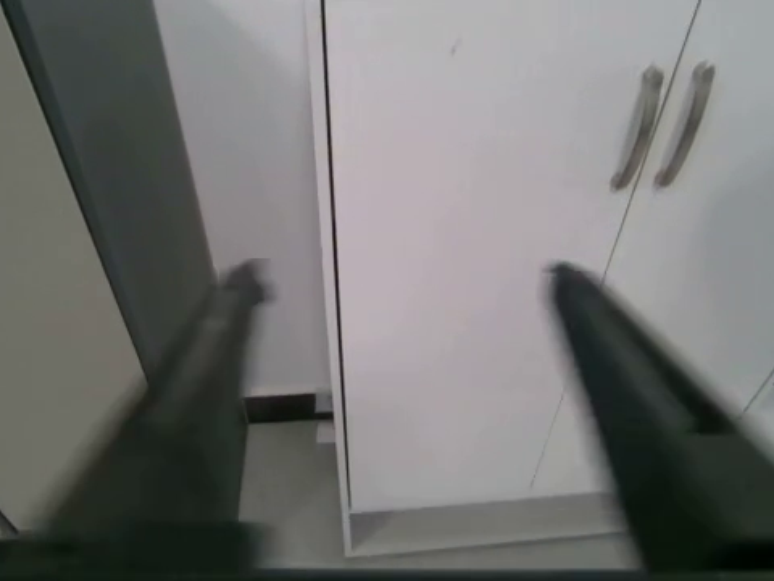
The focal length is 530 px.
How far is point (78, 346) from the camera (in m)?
0.500
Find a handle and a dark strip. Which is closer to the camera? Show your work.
Handle: pixel (645, 118), depth ≈ 40.2 cm
Dark strip: pixel (0, 518), depth ≈ 66.8 cm
Comparison: 40.2 < 66.8
Closer to the camera: handle
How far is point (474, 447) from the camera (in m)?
0.690
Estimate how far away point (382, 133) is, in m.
0.397
